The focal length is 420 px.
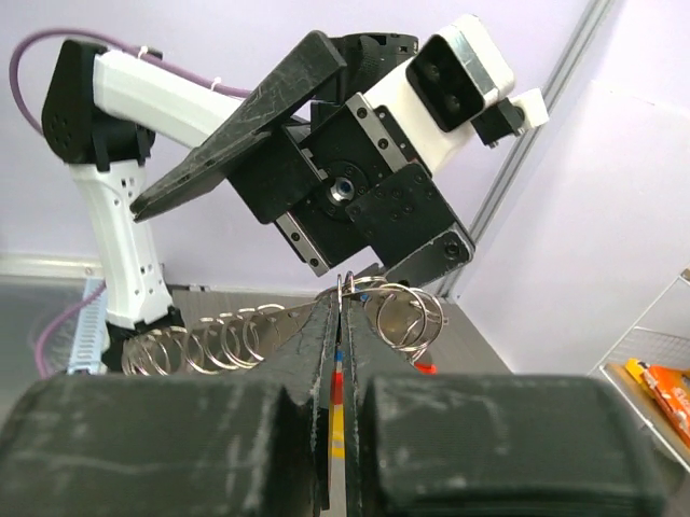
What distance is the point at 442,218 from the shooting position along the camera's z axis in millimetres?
225

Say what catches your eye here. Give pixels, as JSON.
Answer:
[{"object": "ring", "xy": [347, 289]}]

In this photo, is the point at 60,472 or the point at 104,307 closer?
the point at 60,472

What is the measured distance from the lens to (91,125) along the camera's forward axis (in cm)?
40.3

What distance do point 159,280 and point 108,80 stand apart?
9.45 inches

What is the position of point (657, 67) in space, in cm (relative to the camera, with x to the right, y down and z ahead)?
(54.7, -33.6, 73.6)

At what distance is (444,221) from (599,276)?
714mm

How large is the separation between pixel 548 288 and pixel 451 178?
1.038 ft

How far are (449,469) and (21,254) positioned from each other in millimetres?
910

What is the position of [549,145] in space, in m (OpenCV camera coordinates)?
(0.442, -0.244, 0.913)

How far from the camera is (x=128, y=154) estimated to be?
1.505 ft

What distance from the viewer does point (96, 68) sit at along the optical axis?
38.1cm

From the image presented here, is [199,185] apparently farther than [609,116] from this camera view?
No

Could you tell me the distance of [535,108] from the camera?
20.7cm

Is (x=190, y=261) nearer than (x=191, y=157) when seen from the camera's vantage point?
No

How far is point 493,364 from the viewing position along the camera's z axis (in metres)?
0.939

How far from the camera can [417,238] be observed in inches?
9.13

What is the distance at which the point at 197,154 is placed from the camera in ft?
0.616
